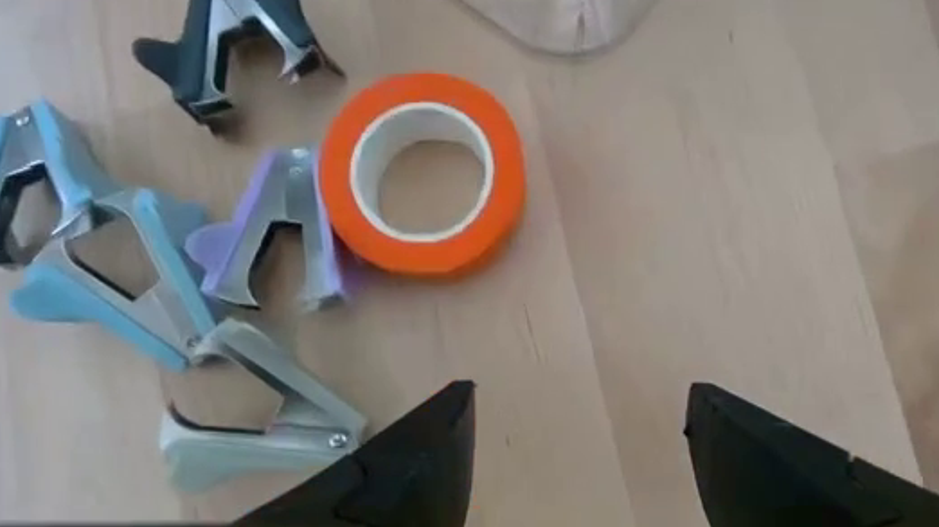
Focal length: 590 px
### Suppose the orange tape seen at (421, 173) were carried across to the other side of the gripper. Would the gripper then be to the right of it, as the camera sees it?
No.

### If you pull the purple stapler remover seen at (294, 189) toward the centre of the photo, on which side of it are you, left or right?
Right.

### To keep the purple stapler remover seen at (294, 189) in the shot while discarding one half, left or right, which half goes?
Right.

